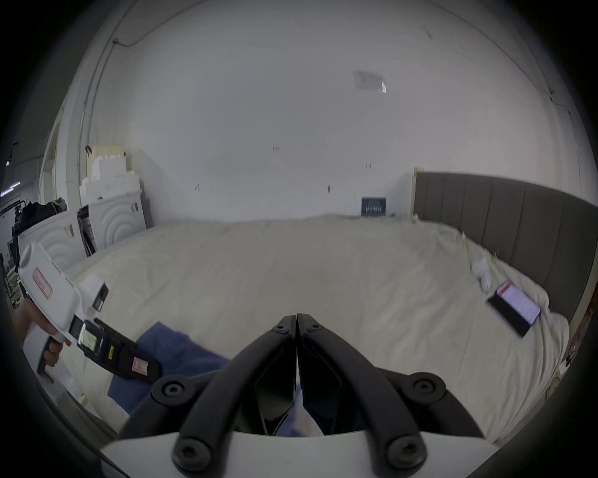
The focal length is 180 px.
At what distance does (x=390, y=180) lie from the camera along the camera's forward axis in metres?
1.077

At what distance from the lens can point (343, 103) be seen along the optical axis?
36.62 inches

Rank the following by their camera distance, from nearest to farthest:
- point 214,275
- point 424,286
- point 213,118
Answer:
point 424,286, point 214,275, point 213,118

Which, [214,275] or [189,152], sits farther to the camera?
[189,152]

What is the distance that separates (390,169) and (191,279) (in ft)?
4.161

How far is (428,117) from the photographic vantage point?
2.860 ft

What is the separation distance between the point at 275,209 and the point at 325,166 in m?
0.449

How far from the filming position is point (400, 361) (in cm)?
20.5

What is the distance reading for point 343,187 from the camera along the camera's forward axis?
3.700 feet

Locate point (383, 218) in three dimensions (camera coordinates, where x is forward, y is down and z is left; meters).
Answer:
(1.018, -0.132, -0.523)

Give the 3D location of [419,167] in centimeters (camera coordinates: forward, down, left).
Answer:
(101.7, -52.0, -86.5)

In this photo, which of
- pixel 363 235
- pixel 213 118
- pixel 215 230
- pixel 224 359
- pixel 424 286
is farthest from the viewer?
pixel 213 118

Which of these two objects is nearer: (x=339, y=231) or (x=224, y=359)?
(x=224, y=359)

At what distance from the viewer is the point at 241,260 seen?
1.817ft

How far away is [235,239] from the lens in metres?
0.752

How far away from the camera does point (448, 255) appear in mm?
458

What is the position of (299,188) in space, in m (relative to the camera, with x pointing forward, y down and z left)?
(1.150, -0.339, -0.002)

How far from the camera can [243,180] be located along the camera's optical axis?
45.52 inches

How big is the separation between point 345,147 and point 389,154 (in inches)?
12.40

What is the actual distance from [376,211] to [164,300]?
124.8 cm

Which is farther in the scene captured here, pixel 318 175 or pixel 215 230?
pixel 318 175

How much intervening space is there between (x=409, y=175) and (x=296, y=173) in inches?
31.41

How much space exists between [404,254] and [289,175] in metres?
0.877
